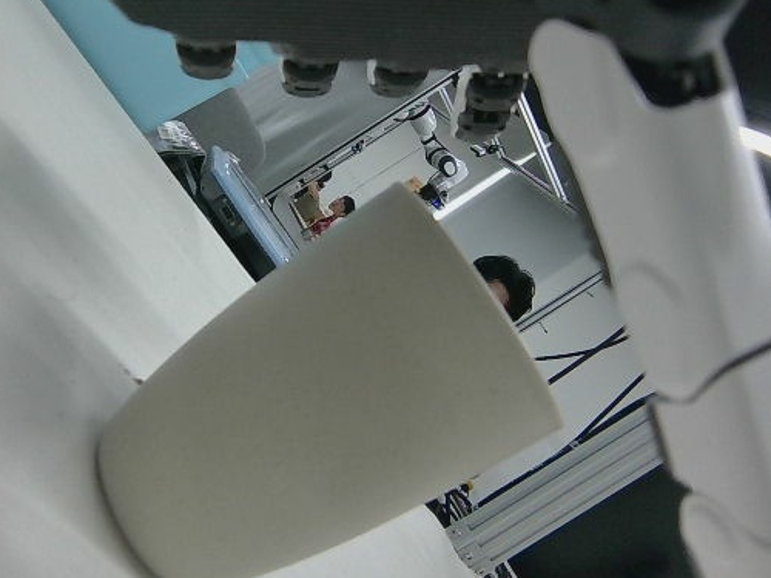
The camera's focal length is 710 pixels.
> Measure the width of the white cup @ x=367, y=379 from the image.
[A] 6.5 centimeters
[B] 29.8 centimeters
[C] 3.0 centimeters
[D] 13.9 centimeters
[A]
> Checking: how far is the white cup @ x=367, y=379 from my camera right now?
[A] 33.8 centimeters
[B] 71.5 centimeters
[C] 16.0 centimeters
[C]
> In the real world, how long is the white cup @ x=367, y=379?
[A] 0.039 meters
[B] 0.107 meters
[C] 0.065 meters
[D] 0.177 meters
[B]
